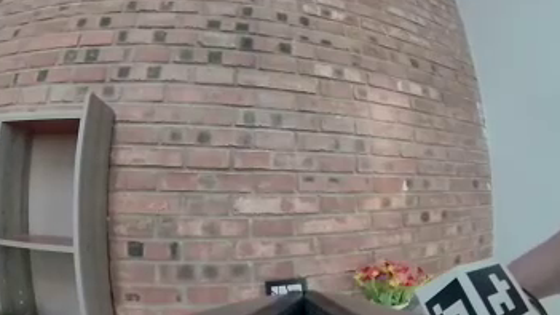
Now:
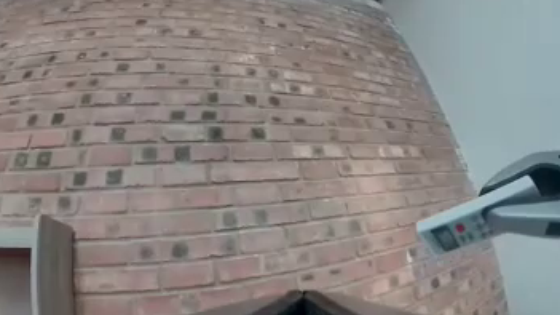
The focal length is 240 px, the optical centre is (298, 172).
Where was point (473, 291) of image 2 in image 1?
[459, 237]
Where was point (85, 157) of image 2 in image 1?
[129, 54]
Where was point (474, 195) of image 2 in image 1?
[484, 151]
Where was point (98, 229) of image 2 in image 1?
[136, 114]
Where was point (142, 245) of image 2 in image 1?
[172, 129]
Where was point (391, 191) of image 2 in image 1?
[401, 123]
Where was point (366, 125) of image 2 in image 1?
[389, 58]
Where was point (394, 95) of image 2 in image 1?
[426, 36]
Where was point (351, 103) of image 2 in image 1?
[379, 35]
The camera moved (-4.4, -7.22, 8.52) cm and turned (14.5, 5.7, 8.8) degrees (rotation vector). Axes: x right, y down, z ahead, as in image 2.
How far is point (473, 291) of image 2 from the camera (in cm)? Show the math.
Same point in image 1: (459, 237)
Lens distortion: too large to triangulate
Depth ~ 73.0 cm
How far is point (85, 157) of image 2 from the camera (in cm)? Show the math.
Same point in image 1: (129, 54)
Lens distortion: too large to triangulate
Depth ~ 48.5 cm
